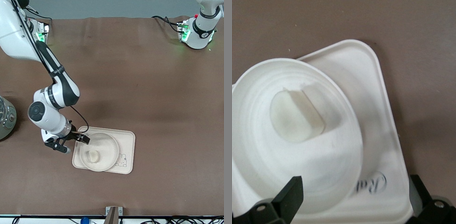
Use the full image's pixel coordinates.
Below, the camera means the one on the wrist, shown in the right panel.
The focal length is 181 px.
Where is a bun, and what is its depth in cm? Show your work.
Pixel: (294, 117)
Edges: (277, 93), (309, 139)
Span in the image = √((309 - 277)² + (139 - 93)²) = 56 px
Real span ≈ 7.1 cm
Distance from the camera = focal length · real span / span in the image = 181 · 7.1 / 56 = 22.9 cm
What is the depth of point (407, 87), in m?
0.200
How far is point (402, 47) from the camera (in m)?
0.195
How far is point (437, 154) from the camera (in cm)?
20.2
